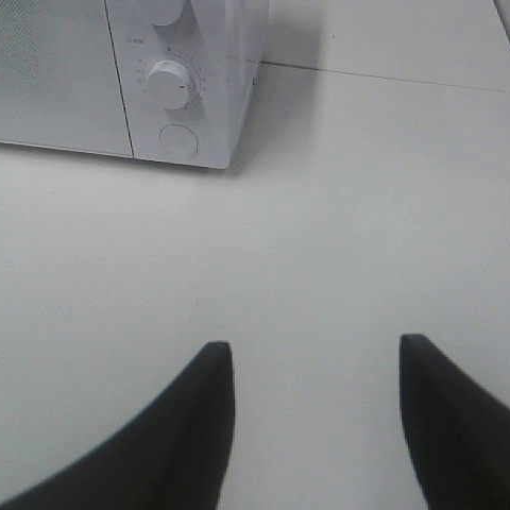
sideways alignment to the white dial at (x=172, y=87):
left by 10.5 cm
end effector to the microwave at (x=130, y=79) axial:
36.7 cm
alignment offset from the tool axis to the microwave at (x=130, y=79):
left by 14.3 cm; up by 3.5 cm
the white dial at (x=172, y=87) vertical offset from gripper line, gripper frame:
up by 3.0 cm
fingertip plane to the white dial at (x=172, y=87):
34.9 cm
